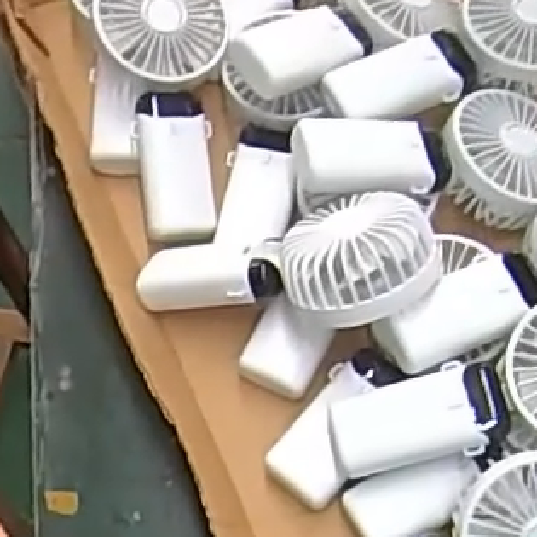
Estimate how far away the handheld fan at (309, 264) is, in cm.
58.2
